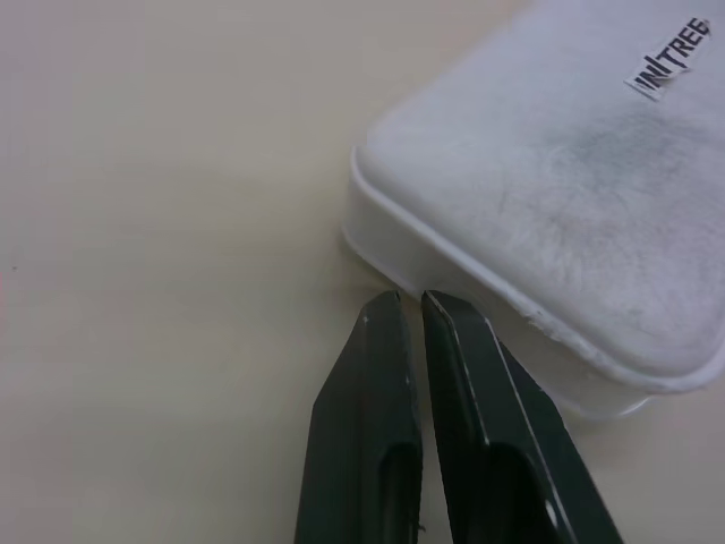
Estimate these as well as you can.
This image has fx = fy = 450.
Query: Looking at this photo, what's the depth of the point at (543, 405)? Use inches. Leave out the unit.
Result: 2.7
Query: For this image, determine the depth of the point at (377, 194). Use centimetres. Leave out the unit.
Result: 9.4
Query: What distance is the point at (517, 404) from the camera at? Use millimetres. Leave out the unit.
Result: 68
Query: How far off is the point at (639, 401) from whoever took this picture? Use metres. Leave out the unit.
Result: 0.088
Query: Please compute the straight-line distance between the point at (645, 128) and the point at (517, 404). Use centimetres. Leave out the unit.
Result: 8.4
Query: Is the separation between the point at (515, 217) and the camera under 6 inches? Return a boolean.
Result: true
